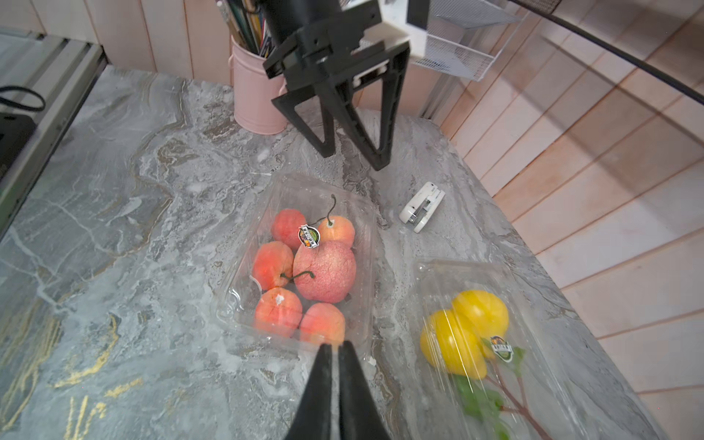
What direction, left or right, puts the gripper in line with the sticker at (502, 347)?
Right.

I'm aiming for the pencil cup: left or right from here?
Left.

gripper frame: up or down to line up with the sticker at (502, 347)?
Down.

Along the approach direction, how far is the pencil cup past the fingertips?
346 mm.

